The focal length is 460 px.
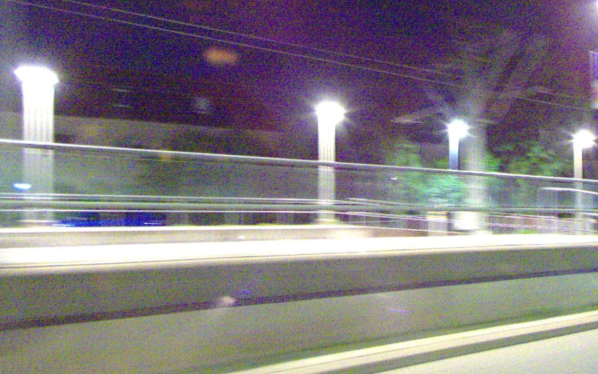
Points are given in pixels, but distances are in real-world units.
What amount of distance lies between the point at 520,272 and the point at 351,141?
30.8 meters

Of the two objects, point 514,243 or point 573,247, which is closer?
point 514,243

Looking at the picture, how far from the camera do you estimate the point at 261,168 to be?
836 inches

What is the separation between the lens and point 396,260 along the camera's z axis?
4.74m

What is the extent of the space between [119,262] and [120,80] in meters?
26.5

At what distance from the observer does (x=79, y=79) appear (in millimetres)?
28551

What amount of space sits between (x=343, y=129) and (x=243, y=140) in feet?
66.0

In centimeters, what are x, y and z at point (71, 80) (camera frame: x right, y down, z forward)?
(-1282, -582, 2821)

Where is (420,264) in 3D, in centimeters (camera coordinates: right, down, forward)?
(134, 82, 489)

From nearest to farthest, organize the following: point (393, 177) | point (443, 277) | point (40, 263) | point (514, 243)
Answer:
point (40, 263)
point (443, 277)
point (514, 243)
point (393, 177)

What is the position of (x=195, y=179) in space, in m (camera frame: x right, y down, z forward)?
(-4.46, -0.31, 20.92)

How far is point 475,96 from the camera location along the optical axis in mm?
11859

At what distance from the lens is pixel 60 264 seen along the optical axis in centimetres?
359

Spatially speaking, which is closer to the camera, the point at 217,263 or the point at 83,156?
the point at 217,263

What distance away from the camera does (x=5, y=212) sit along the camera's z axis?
1866 centimetres

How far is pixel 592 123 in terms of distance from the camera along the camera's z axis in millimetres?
27093

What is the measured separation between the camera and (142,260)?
12.5 ft

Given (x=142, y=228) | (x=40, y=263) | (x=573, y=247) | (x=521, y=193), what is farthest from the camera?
(x=521, y=193)

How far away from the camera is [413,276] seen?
4.82 meters

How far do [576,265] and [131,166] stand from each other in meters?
24.8

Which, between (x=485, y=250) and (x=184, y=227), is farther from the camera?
(x=184, y=227)

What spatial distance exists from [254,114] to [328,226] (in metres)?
17.7

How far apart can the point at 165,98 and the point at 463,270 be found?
26698 millimetres
